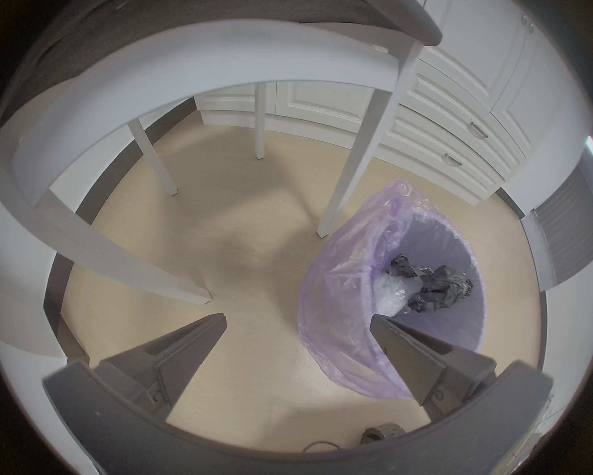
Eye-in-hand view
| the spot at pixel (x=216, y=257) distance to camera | 14.6 in |
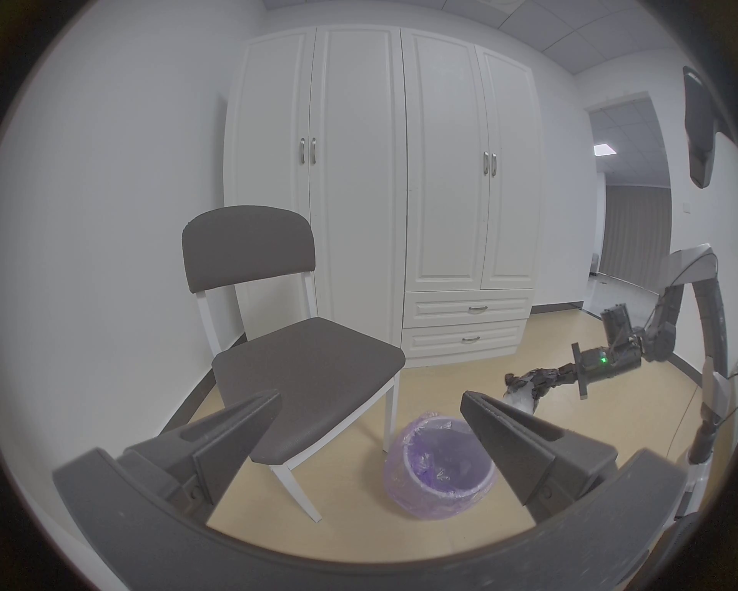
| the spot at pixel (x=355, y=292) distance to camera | 35.0 in |
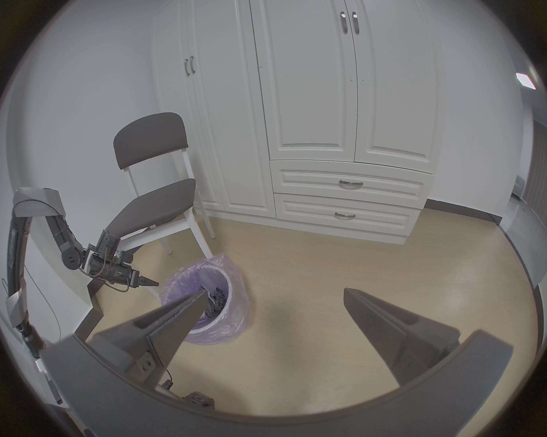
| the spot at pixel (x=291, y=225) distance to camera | 36.9 in |
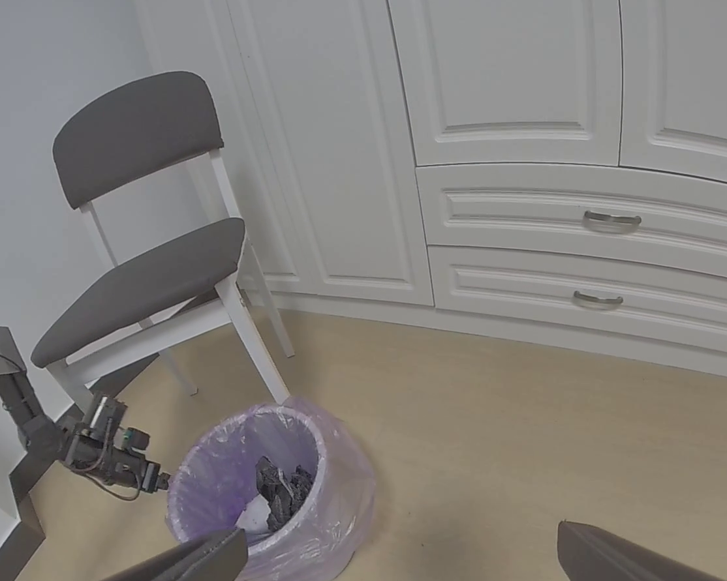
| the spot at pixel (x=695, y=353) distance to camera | 21.7 in |
